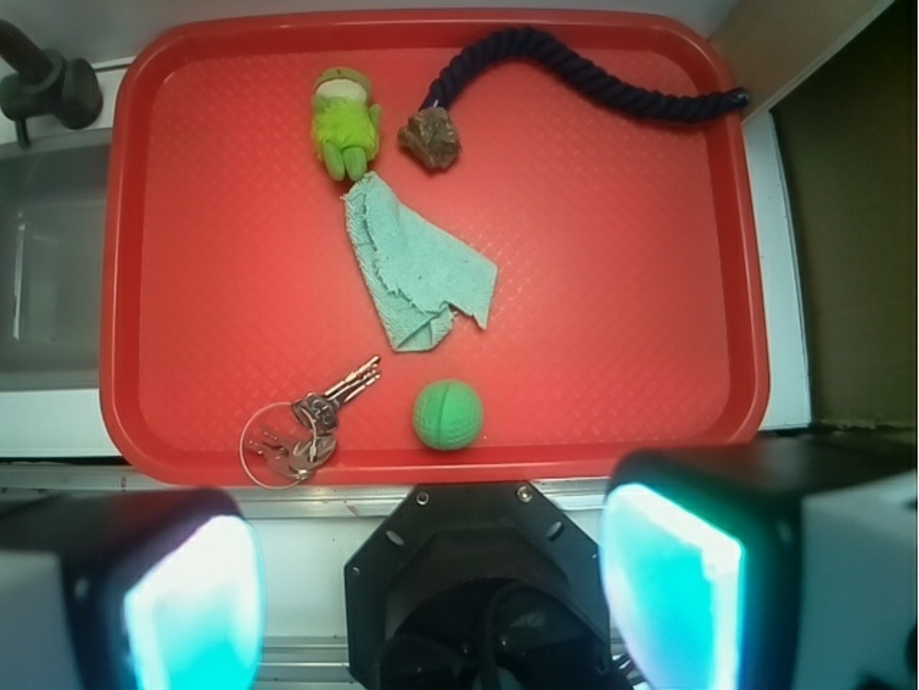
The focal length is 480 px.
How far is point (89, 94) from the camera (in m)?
0.296
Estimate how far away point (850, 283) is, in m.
0.272
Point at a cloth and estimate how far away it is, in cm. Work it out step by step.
Position in the image: (420, 269)
Opposite edges: (363, 276), (456, 238)
Apparent size = √((456 − 363)² + (276 − 238)²) = 100 px
True size ≈ 6.0 cm
Depth = focal length × true size ÷ apparent size = 480 × 6.0 ÷ 100 = 28.8 cm
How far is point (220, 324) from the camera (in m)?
0.286
